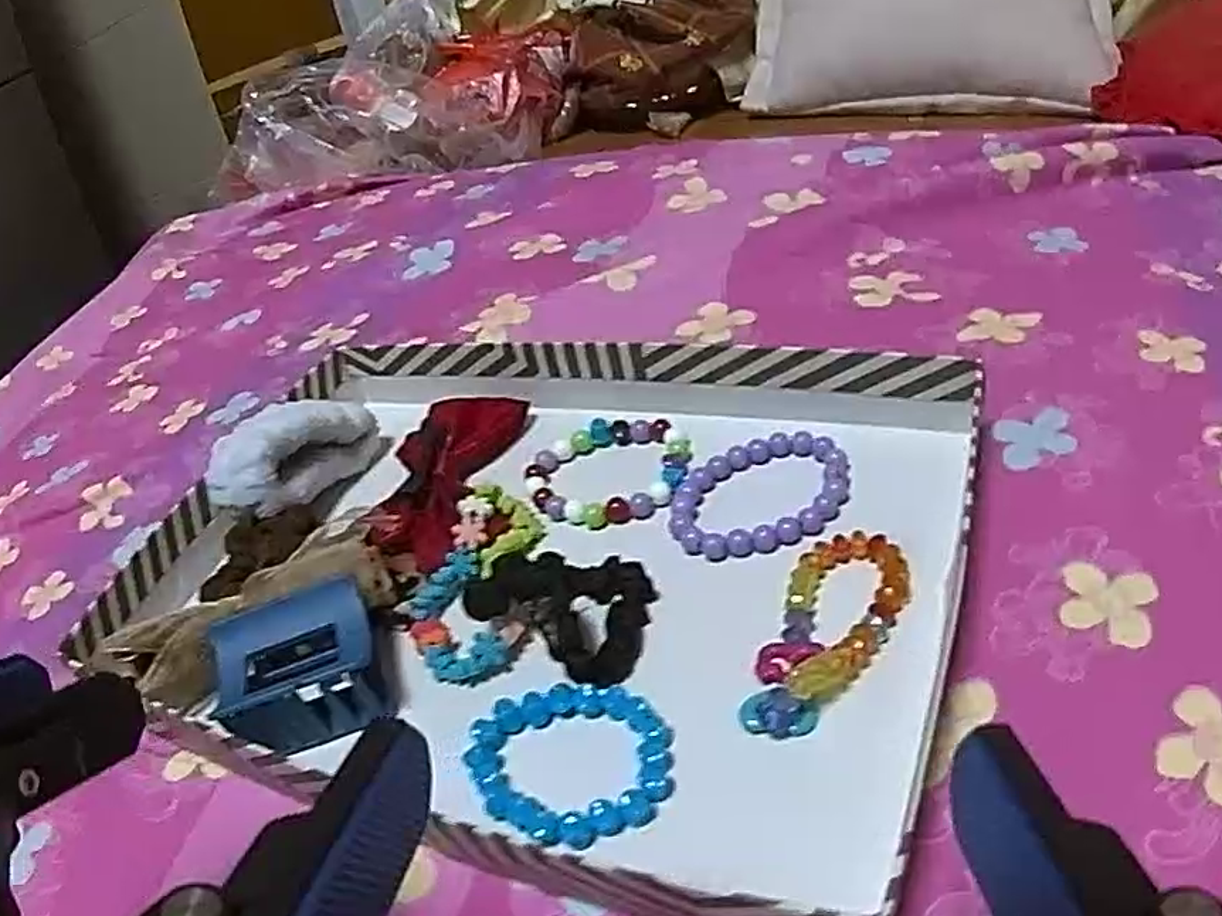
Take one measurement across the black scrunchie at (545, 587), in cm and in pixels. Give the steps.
Actual size ≈ 6.2 cm
Opposite edges: (470, 583), (643, 632)
Apparent size = √((643 - 470)² + (632 - 583)²) = 180 px
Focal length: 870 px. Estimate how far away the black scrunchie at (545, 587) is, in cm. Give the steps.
Depth = focal length × actual size / apparent size = 870 × 6.2 / 180 = 30.0 cm
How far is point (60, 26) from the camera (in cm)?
125.0
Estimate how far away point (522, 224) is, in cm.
62.7
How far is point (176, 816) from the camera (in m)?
0.27
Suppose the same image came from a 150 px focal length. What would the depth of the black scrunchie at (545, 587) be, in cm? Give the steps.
Depth = focal length × actual size / apparent size = 150 × 6.2 / 180 = 5.2 cm
